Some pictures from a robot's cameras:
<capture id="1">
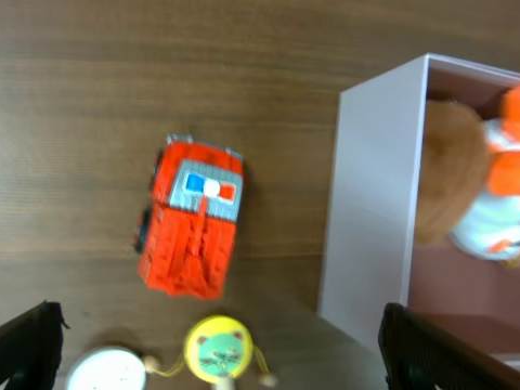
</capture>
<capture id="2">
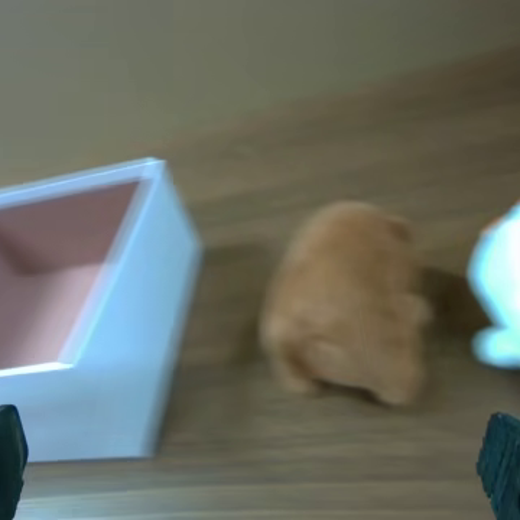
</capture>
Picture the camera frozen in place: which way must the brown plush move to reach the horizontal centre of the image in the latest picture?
left
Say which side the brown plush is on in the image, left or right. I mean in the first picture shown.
right
